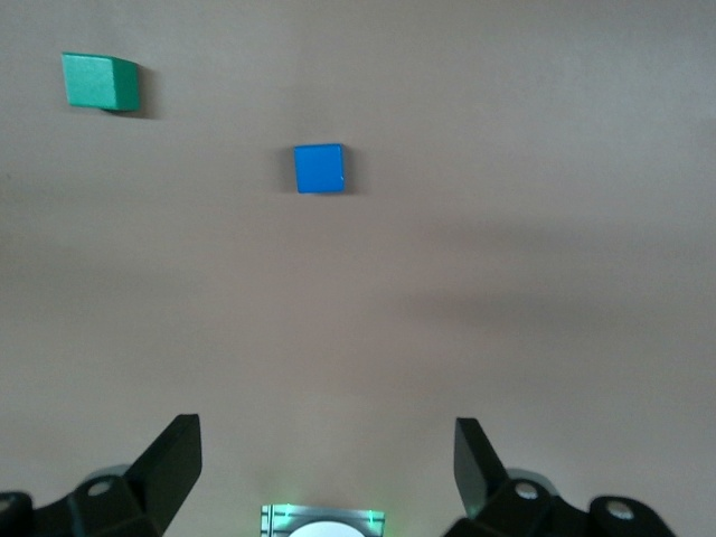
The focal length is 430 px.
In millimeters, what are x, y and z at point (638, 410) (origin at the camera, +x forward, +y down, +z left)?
(629, 205, -407)

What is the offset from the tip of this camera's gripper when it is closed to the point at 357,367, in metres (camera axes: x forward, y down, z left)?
(0.431, 0.074, -0.006)

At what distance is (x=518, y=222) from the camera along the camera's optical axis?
21.01 inches

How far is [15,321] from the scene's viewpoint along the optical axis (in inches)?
22.02

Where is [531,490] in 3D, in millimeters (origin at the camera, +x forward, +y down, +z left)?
(103, 53, -41)

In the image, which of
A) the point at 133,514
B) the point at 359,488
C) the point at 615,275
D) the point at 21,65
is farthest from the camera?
the point at 359,488

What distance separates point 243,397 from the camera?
60.6 centimetres

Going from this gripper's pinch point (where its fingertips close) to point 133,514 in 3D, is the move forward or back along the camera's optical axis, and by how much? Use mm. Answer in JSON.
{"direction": "back", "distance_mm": 65}

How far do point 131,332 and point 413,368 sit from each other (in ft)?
1.249

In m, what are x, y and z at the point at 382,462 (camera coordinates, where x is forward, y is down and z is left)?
(0.649, 0.290, -0.032)

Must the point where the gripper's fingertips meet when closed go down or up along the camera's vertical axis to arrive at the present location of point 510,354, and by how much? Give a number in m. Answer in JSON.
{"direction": "down", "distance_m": 0.056}

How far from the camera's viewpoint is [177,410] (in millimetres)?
611

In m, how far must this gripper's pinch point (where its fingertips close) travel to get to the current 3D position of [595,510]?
0.093

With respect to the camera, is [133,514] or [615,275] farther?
[615,275]

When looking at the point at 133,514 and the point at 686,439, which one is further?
the point at 686,439

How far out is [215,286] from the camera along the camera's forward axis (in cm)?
55.1

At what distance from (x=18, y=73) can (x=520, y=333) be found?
0.671m

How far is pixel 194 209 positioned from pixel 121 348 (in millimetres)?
222

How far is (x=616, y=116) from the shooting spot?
496mm

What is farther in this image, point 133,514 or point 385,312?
point 385,312

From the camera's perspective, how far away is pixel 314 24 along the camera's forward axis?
459mm

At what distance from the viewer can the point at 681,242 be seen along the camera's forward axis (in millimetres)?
548

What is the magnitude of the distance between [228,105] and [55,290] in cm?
32.7

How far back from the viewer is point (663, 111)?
0.496 metres

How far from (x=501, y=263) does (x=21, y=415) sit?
694 mm

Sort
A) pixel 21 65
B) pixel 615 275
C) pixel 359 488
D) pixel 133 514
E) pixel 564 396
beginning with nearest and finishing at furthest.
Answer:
pixel 133 514 → pixel 21 65 → pixel 615 275 → pixel 564 396 → pixel 359 488

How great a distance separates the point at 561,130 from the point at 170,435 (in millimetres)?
515
